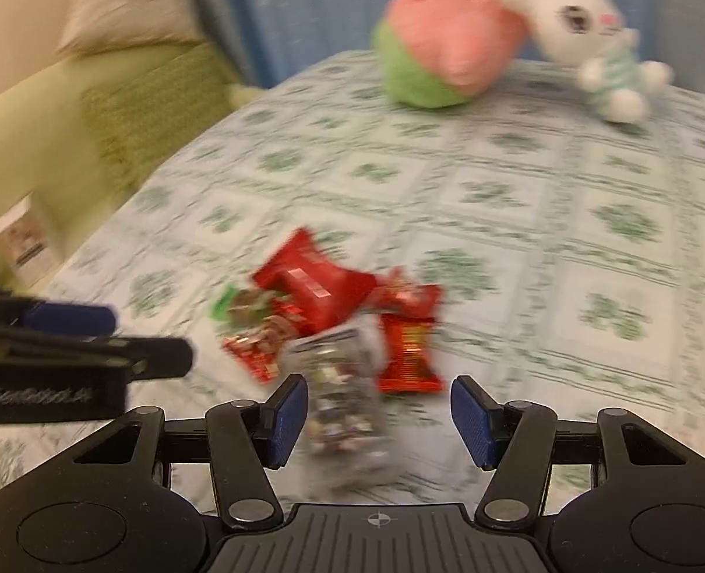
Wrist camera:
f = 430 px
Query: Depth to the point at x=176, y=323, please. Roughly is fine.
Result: Looks like 28 cm.
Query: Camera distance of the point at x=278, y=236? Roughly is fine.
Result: I'd say 32 cm.
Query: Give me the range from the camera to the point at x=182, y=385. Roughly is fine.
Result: It's 24 cm away.
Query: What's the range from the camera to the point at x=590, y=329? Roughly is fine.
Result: Somewhere near 21 cm.
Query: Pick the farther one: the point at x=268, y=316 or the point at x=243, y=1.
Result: The point at x=243, y=1 is the farther one.
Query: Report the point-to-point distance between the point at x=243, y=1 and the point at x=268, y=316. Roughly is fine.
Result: Best guess: 124 cm.
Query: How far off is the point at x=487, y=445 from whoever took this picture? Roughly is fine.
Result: Maybe 9 cm.
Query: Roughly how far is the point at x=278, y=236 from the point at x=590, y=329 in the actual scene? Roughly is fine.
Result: That's roughly 22 cm.
